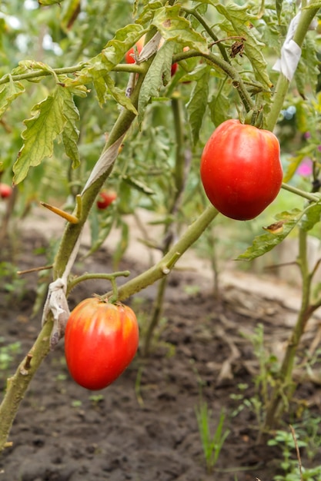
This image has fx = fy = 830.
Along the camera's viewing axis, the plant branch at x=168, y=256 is 764 millimetres out.
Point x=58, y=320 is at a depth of 739 millimetres.
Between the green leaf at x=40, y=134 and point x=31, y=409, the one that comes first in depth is the green leaf at x=40, y=134.
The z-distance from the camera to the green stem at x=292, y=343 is 1095 millimetres.
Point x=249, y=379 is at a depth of 1423 millimetres.
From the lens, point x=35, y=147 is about 671 millimetres away.
